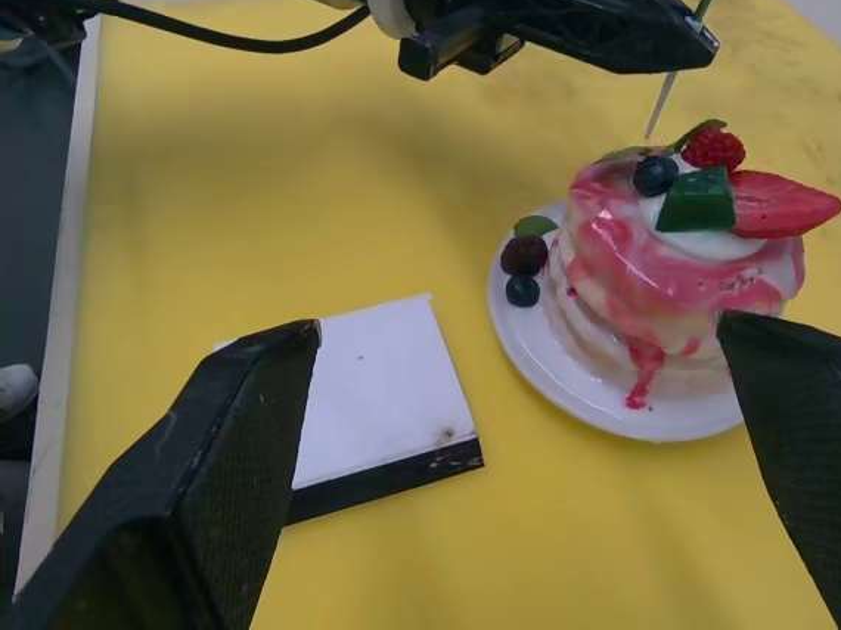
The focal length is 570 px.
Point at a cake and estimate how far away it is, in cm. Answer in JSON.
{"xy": [673, 238], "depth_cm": 17.6}
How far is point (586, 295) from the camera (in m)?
0.199
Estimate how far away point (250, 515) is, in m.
0.071
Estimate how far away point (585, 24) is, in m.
0.195
